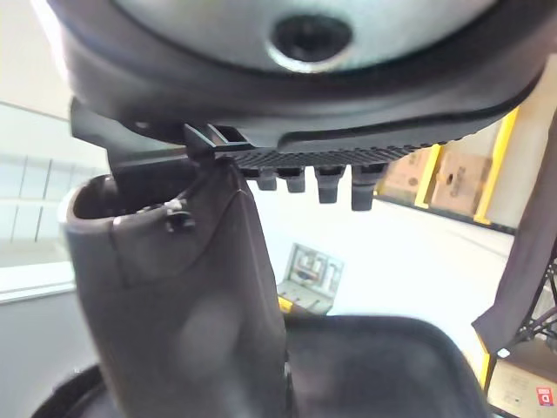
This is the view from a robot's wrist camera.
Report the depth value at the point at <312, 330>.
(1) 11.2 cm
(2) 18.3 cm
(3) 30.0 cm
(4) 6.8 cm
1
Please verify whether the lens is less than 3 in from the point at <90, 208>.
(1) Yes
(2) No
1
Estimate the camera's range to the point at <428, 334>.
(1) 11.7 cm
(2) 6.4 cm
1
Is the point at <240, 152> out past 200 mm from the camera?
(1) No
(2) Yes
1
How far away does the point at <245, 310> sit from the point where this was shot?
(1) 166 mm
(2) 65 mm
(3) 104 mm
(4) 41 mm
2
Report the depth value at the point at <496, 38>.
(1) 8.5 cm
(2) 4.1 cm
2
